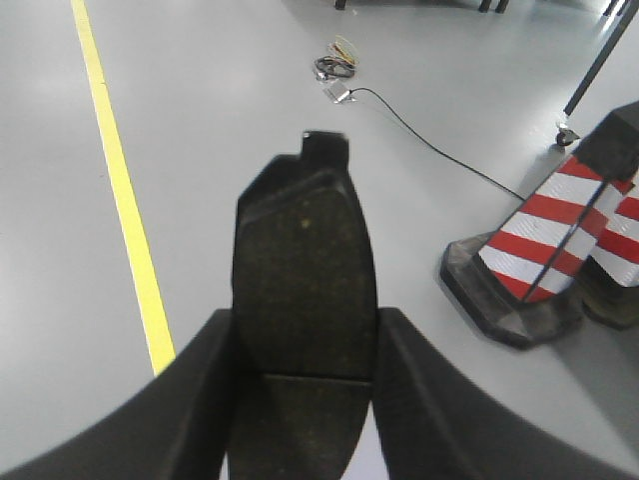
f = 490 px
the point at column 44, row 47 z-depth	204 centimeters
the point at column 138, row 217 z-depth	148 centimeters
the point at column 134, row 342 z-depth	119 centimeters
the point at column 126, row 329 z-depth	121 centimeters
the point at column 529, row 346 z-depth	139 centimeters
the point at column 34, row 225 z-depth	138 centimeters
